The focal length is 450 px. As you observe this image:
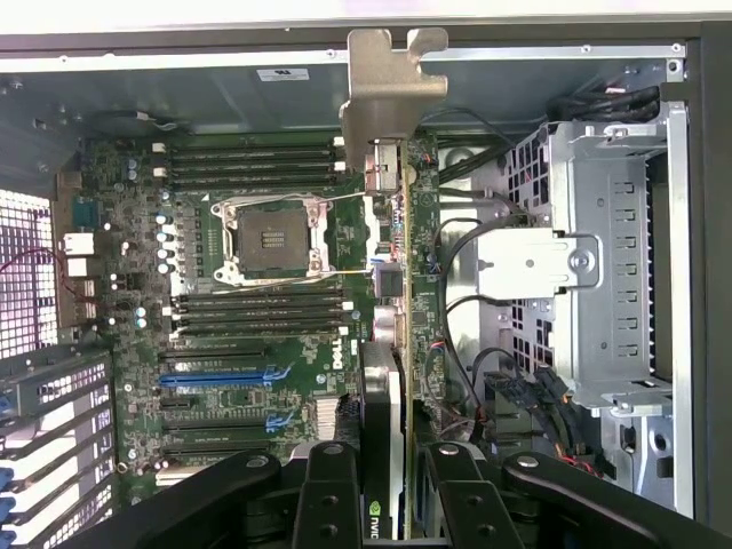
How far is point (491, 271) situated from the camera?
0.310m

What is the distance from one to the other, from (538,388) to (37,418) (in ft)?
1.100

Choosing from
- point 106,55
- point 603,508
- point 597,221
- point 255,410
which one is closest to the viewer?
point 603,508

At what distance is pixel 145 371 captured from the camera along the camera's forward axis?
385 mm

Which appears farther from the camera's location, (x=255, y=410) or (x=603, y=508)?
(x=255, y=410)

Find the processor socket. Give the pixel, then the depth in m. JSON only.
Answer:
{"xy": [276, 239], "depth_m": 0.383}

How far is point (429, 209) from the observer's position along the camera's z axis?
389 millimetres

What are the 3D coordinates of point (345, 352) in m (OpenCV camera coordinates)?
(-0.016, 0.063, 0.389)

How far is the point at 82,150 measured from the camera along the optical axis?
0.341 metres

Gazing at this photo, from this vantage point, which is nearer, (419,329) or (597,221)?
(597,221)

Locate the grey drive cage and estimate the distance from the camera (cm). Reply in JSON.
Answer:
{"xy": [606, 253], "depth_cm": 31.3}

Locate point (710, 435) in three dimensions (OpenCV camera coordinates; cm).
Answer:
(19.1, 8.6, 24.6)

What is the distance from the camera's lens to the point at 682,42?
0.247 m

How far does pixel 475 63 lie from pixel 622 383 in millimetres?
226

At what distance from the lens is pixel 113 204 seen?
38.0 centimetres

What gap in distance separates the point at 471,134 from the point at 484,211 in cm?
6.9

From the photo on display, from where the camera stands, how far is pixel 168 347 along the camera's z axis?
385 millimetres

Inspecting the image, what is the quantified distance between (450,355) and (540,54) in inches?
9.16

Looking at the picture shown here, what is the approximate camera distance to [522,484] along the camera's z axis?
9.4cm

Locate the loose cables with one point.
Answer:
(444, 324)
